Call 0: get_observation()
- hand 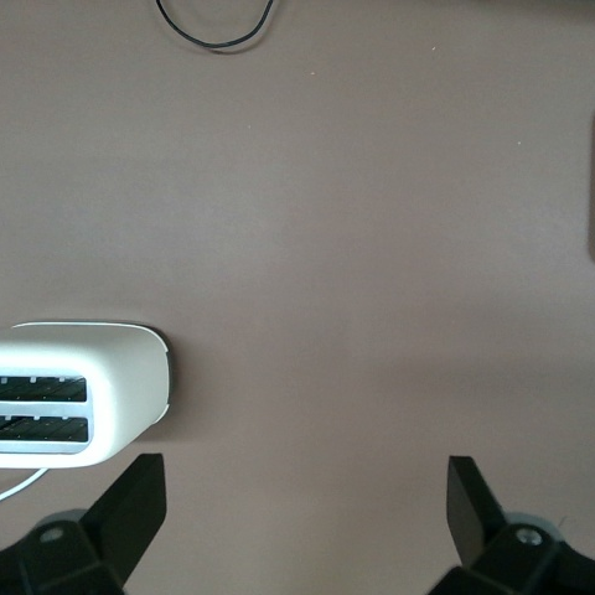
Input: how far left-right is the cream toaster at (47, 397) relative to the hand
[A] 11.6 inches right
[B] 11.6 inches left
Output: [B]
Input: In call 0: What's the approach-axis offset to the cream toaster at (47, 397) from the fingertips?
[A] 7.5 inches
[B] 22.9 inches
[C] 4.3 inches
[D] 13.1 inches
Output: [D]
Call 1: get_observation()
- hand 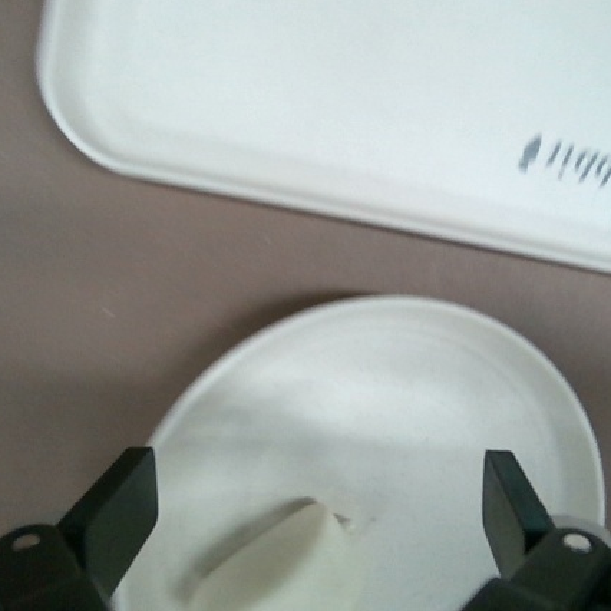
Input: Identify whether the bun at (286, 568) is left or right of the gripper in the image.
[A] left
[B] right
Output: [A]
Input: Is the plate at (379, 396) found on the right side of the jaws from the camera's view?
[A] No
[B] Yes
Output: [B]
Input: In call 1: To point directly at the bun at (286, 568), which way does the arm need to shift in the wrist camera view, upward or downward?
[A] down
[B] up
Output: [A]
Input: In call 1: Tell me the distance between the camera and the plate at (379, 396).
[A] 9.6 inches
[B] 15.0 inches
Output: [A]
